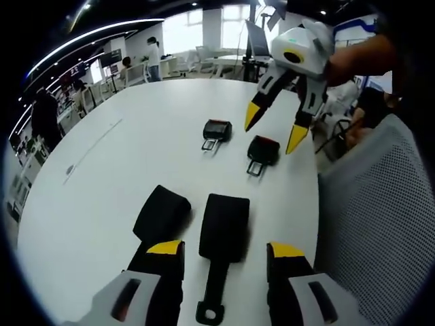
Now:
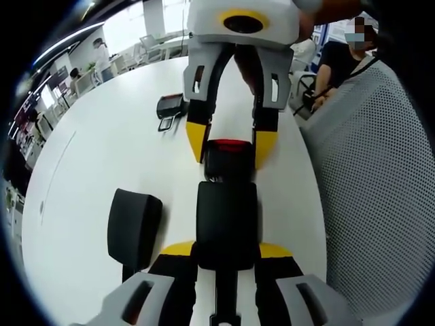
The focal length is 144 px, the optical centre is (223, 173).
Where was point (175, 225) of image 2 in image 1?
[196, 226]
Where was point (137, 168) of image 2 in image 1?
[176, 173]
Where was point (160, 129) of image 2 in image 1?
[203, 148]
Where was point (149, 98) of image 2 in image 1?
[196, 113]
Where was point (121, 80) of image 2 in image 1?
[172, 87]
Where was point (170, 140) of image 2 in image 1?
[210, 159]
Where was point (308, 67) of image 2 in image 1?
[348, 111]
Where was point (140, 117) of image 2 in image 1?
[186, 130]
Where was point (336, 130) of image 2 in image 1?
[350, 181]
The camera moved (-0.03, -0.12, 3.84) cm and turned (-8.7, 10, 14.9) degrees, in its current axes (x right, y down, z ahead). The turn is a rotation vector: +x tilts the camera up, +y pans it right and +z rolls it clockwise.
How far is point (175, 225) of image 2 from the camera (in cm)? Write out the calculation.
Same point in image 1: (196, 226)
Lens distortion: small
With the camera's turn undone = (196, 226) rotated by (8.7, -10, -14.9) degrees = (183, 212)
Disparity in y = 212 - 225 = -13 px
Pixels from centre = 212 - 173 = 39 px
Depth = (focal length * move down - pixels from centre * move ahead) / disparity = (144 * (-0.12) - 39 * 3.84) / (-13) = (-17.28 - 149.76) / (-13) = -167.04 / (-13) = 12.8 cm
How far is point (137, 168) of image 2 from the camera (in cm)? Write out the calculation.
Same point in image 1: (176, 173)
Lens distortion: too large to triangulate
Depth by eye: about 16.8 cm
